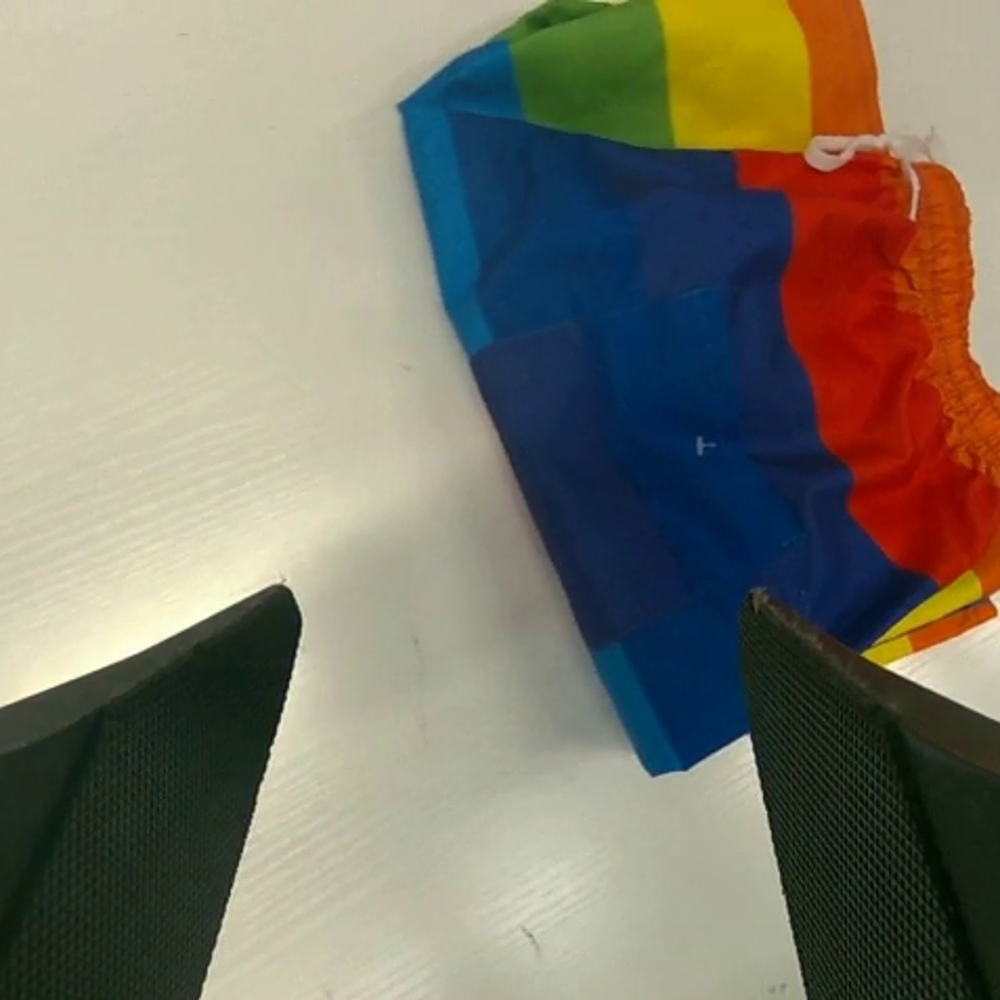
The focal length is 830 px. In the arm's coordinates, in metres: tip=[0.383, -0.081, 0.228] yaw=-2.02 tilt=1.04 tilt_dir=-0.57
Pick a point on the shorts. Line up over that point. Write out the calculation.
Shorts: at (713, 378)
Spot straight below the gripper: (430, 620)
Offset right in the image ≈ 0.117 m
Offset up in the image ≈ 0.104 m
Image right, in the arm's axes = (cos(yaw), sin(yaw)) = (cos(-2.02), sin(-2.02)) = (-0.434, -0.901)
Image up, in the arm's axes = (-sin(yaw), cos(yaw)) = (0.901, -0.434)
Move = offset right × image right + offset up × image up = 0.117 × (-0.434, -0.901) + 0.104 × (0.901, -0.434) = (0.043, -0.151) m
New position = tip + move = (0.383, -0.081) + (0.043, -0.151) = (0.426, -0.232) m
Distance to move = √(0.043² + (-0.151)²) = 0.157 m
Already lined up (within 0.02 m)? 0.157 ≥ 0.02, so no
